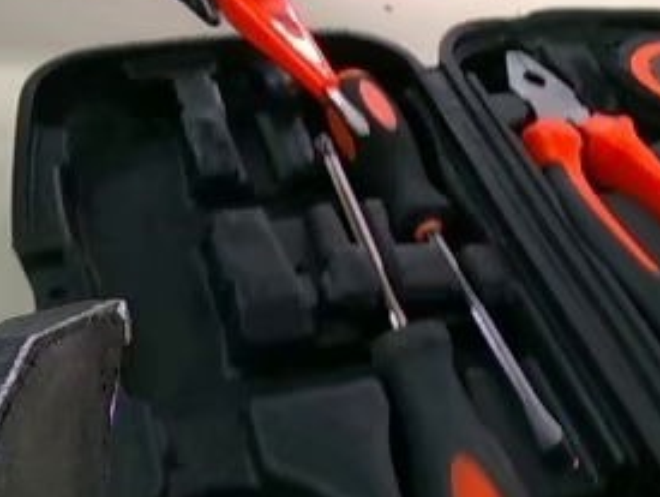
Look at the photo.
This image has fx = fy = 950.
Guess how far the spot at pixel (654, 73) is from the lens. About 359 millimetres.
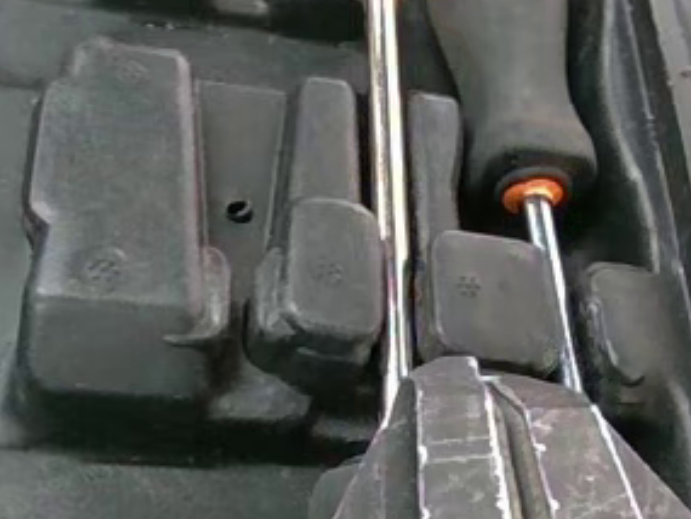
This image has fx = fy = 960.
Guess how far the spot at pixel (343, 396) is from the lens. About 121 millimetres.
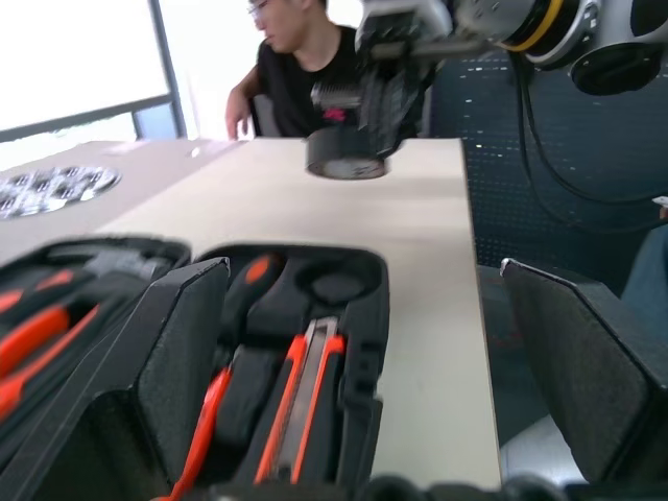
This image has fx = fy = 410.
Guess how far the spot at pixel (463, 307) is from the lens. About 274 millimetres.
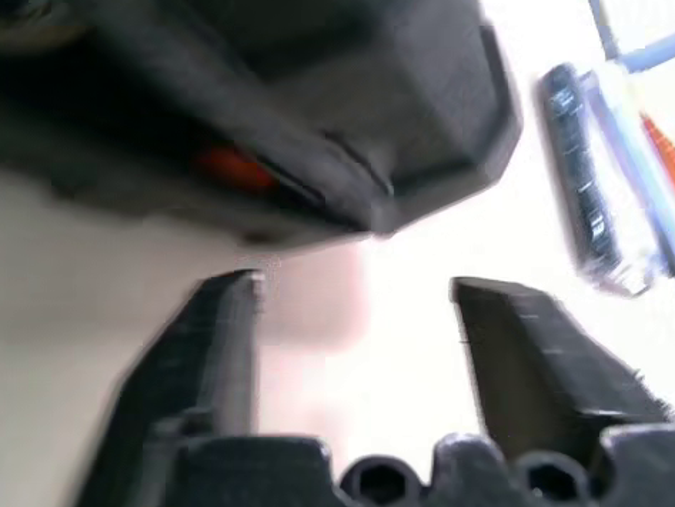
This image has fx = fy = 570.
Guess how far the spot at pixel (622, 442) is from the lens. About 63 millimetres.
